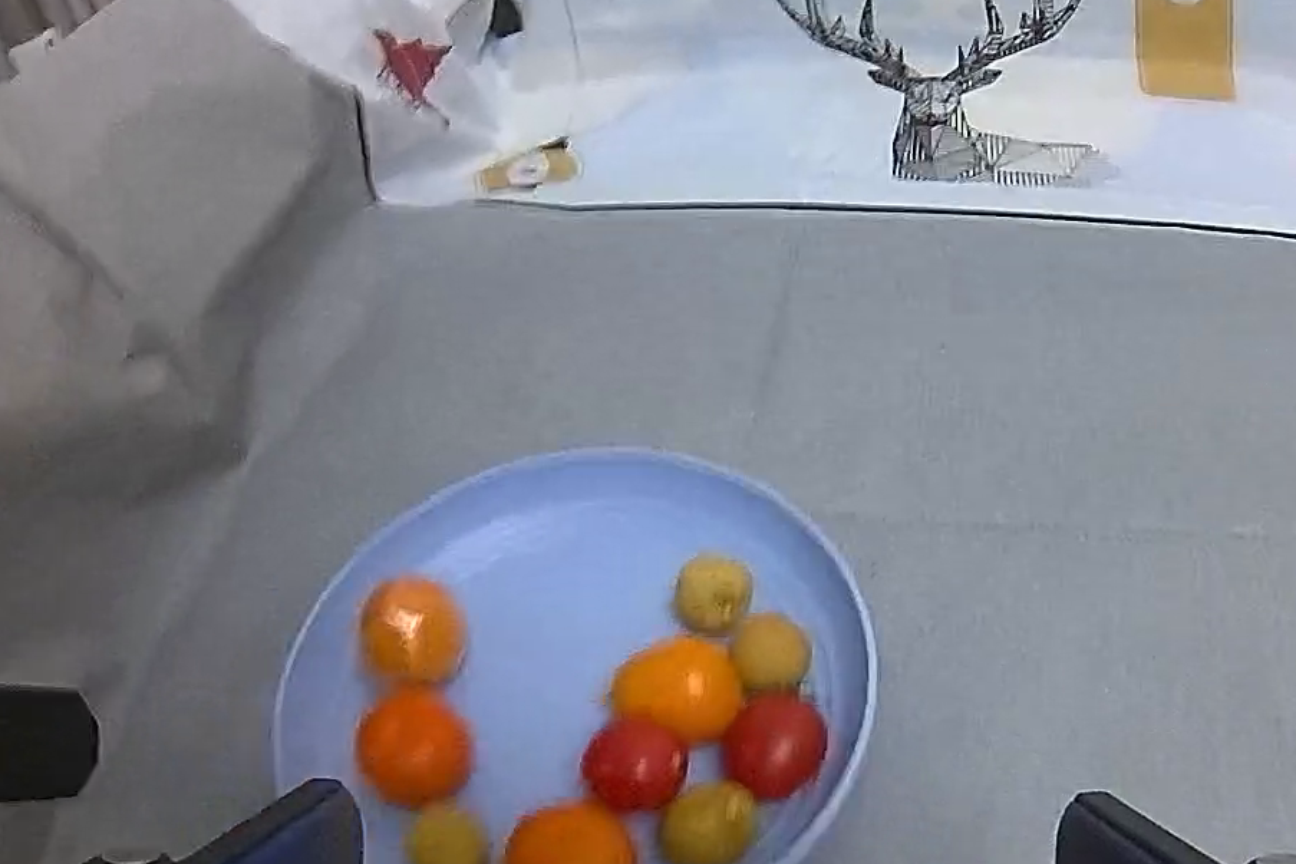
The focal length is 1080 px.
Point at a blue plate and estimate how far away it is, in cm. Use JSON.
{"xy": [564, 554], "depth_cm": 38.7}
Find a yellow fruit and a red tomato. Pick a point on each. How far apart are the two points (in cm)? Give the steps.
Yellow fruit: pixel (772, 645), depth: about 33.1 cm
Red tomato: pixel (772, 748), depth: about 30.7 cm
Offset in the image plane: about 2.8 cm
Depth offset = 33.1 - 30.7 = 2.4 cm
Total distance = sqrt(offset in the image plane^2 + depth offset^2) = sqrt(2.8^2 + 2.4^2) = 3.7 cm
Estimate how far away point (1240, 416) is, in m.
0.399
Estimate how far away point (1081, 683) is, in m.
0.334
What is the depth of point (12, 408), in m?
0.332
